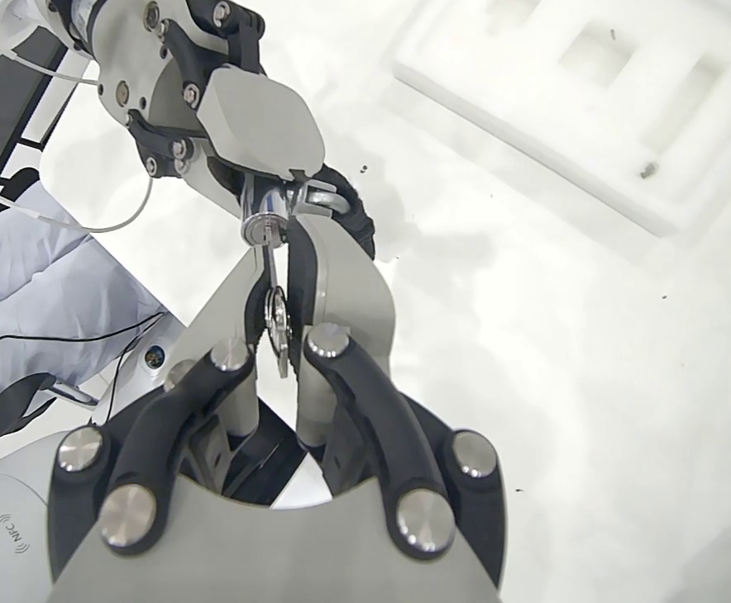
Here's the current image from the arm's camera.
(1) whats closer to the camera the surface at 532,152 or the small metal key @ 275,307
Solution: The small metal key @ 275,307.
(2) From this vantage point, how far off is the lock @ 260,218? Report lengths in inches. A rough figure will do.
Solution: 5 inches.
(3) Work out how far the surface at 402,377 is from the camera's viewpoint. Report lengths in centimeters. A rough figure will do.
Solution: 45 centimeters.
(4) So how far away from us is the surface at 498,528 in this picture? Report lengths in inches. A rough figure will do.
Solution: 3 inches.
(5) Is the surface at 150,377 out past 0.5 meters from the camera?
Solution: Yes.
